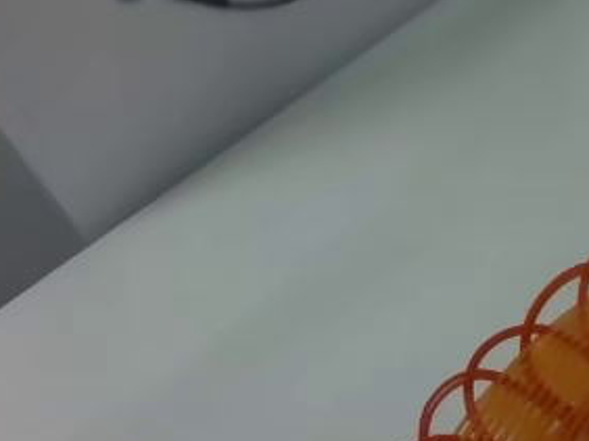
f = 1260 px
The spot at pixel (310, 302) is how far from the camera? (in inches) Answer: About 26.7 in.
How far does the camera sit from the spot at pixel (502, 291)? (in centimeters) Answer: About 58.6 cm.
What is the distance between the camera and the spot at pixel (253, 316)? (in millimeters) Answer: About 700 mm.
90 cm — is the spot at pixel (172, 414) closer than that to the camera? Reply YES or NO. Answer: YES.
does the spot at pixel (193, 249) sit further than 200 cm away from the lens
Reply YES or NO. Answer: NO.
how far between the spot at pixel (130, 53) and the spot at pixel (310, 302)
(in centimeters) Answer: About 29.8 cm.
